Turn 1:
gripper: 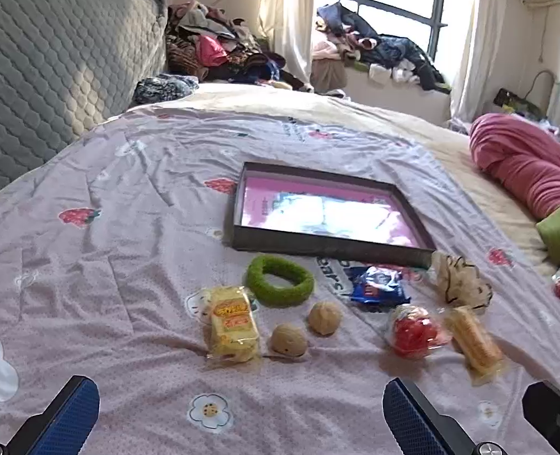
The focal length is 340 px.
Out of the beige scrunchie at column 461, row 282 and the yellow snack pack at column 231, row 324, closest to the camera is the yellow snack pack.
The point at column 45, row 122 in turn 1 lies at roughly 67.9cm from the camera.
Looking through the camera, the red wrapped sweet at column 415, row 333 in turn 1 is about 28.6cm away.
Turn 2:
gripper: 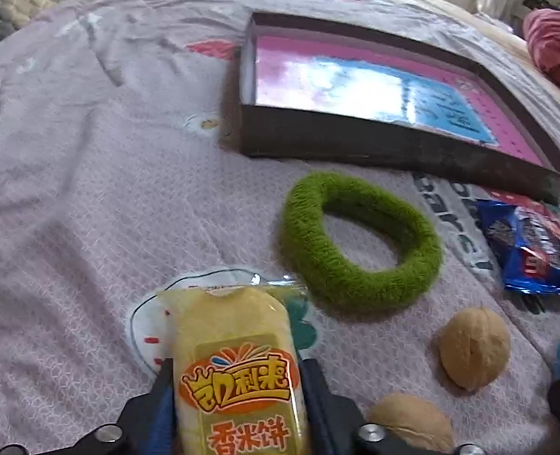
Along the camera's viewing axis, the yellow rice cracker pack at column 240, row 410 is 8.7cm out.
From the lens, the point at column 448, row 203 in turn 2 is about 20.9cm away.
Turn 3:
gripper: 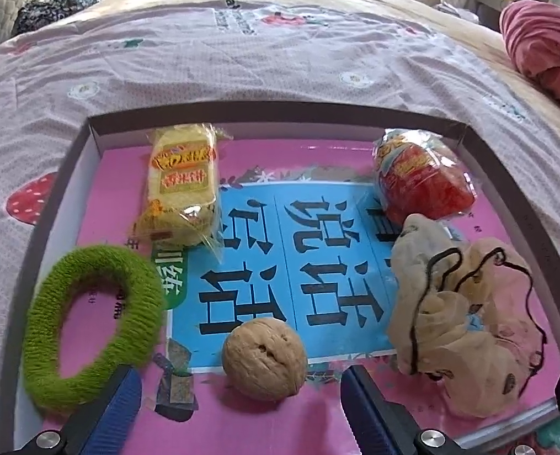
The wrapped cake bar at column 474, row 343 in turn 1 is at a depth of 31.4cm.
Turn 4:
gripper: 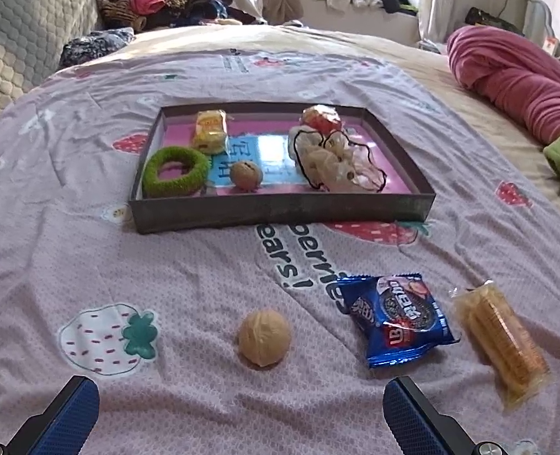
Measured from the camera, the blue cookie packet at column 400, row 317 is 20.8cm away.
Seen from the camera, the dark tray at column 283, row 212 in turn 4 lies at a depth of 31.6cm.
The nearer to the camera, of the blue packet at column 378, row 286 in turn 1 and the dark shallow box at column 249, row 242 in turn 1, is the blue packet.
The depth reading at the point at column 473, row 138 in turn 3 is 25.2cm.
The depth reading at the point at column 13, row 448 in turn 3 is 8.2cm.
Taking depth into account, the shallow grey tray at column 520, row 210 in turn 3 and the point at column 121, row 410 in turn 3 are 26.6cm apart.
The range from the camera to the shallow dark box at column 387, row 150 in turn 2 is 21.3cm.
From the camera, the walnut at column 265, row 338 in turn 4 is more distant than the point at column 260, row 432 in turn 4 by 3.4cm.
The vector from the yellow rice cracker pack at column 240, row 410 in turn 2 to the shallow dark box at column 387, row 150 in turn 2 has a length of 18.3cm.
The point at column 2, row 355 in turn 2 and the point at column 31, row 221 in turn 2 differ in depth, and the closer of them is the point at column 2, row 355 in turn 2.
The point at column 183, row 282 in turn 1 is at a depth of 36.6cm.
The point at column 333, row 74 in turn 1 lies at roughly 271.7cm from the camera.
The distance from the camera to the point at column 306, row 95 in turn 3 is 28.5cm.
